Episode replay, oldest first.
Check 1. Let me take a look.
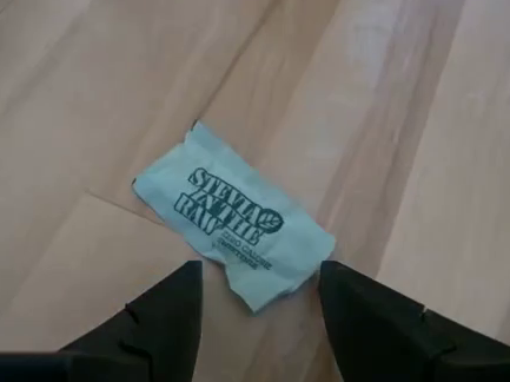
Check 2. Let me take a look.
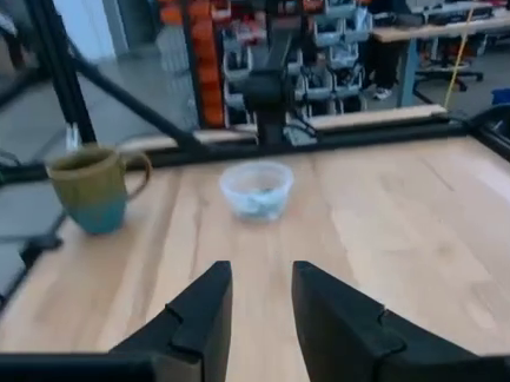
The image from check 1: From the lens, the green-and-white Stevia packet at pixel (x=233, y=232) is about 11.4 centimeters away.
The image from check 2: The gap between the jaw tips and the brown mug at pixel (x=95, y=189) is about 44.2 centimeters.
